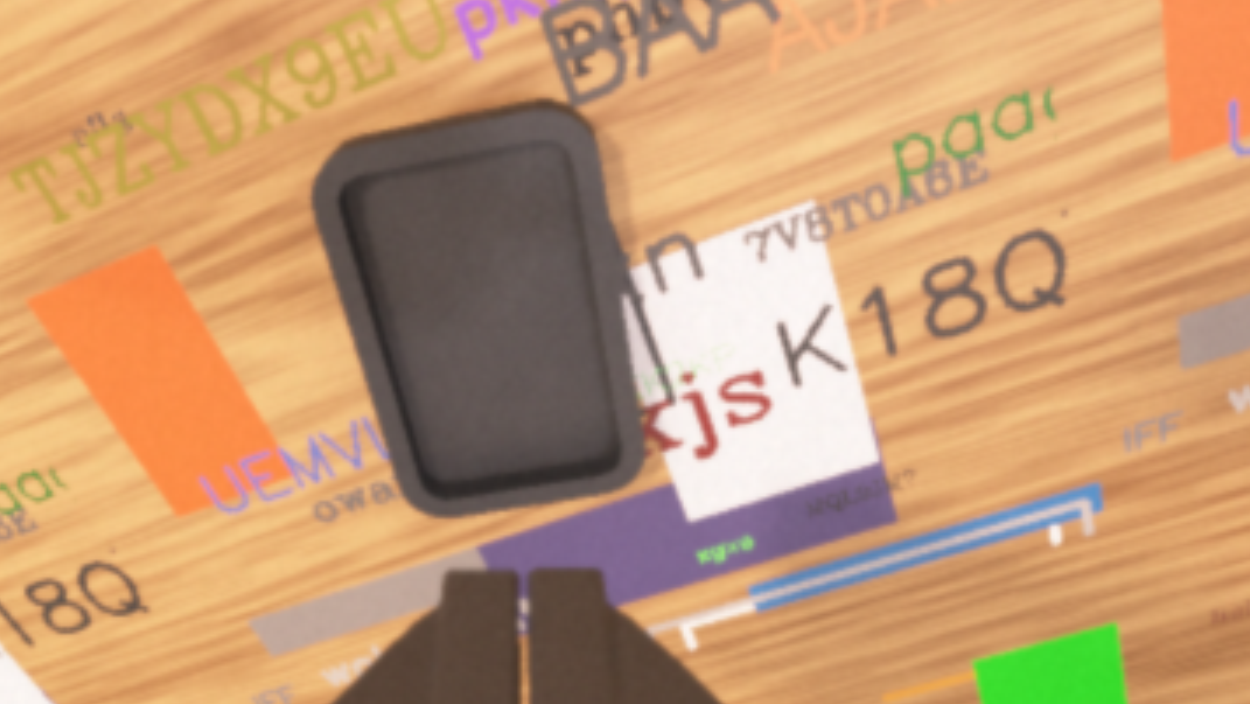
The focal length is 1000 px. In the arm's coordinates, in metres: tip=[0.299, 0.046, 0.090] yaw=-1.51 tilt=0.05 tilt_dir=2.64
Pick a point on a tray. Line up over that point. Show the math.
Tray: pixel (484, 306)
Going straight down, the gripper lands at: (533, 301)
Offset right in the image ≈ -0.010 m
Offset up in the image ≈ -0.001 m
Image right, in the arm's axes = (cos(yaw), sin(yaw)) = (cos(-1.51), sin(-1.51)) = (0.061, -0.998)
Image up, in the arm's axes = (-sin(yaw), cos(yaw)) = (0.998, 0.061)
Move = offset right × image right + offset up × image up = -0.010 × (0.061, -0.998) + (-0.001) × (0.998, 0.061) = (-0.002, 0.010) m
Goal = tip + move = (0.299, 0.046) + (-0.002, 0.010) = (0.297, 0.056) m
Length of the move = √((-0.002)² + 0.010²) = 0.010 m
Lined up to begin with (within 0.02 m)? 0.010 < 0.02, so yes
